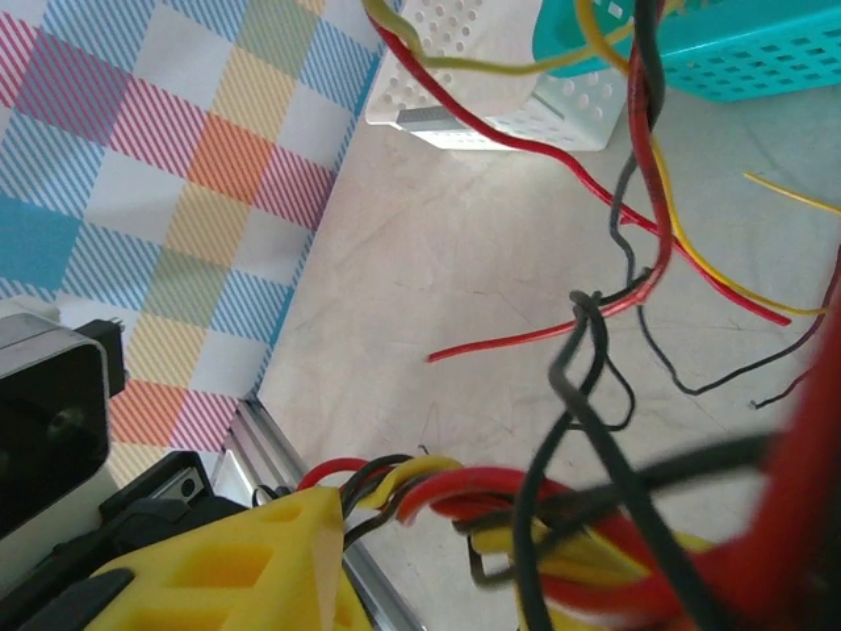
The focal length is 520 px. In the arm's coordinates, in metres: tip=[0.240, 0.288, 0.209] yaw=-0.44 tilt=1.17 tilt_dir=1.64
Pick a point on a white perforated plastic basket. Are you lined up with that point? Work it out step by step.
White perforated plastic basket: at (570, 112)
Going straight down, the gripper lands at: (795, 548)
Offset right in the image ≈ -0.029 m
Offset up in the image ≈ 0.235 m
Image right, in the arm's axes = (cos(yaw), sin(yaw)) = (cos(-0.44), sin(-0.44)) = (0.905, -0.426)
Image up, in the arm's axes = (-sin(yaw), cos(yaw)) = (0.426, 0.905)
Move = offset right × image right + offset up × image up = -0.029 × (0.905, -0.426) + 0.235 × (0.426, 0.905) = (0.074, 0.225) m
Target = tip + move = (0.240, 0.288) + (0.074, 0.225) = (0.314, 0.513) m
Distance to move = √(0.074² + 0.225²) = 0.237 m
Lined up (within 0.02 m)? 0.237 ≥ 0.02, so no
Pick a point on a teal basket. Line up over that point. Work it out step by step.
Teal basket: at (749, 59)
Going straight down, the gripper lands at: (795, 548)
Offset right in the image ≈ 0.058 m, after correcting for the viewing angle (in raw pixels, the point is left of the landing spot)
Offset up in the image ≈ 0.184 m
Image right, in the arm's axes = (cos(yaw), sin(yaw)) = (cos(-0.44), sin(-0.44)) = (0.905, -0.426)
Image up, in the arm's axes = (-sin(yaw), cos(yaw)) = (0.426, 0.905)
Move = offset right × image right + offset up × image up = 0.058 × (0.905, -0.426) + 0.184 × (0.426, 0.905) = (0.131, 0.142) m
Target = tip + move = (0.240, 0.288) + (0.131, 0.142) = (0.371, 0.430) m
Distance to move = √(0.131² + 0.142²) = 0.193 m
Lined up already (within 0.02 m)? 0.193 ≥ 0.02, so no
